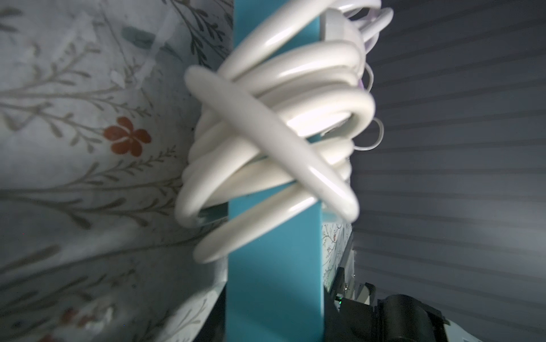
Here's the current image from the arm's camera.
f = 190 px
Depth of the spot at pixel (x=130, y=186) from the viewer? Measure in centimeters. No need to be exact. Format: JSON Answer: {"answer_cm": 7}
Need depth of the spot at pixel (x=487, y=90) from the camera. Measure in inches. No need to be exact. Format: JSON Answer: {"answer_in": 17}
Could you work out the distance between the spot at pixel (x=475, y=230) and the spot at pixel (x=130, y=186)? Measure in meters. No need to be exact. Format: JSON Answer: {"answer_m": 0.68}
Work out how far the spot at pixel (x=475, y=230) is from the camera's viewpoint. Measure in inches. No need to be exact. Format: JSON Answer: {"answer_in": 18}
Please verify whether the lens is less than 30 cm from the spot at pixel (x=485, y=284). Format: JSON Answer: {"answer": false}
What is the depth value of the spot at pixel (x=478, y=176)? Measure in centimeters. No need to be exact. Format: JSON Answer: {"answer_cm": 45}
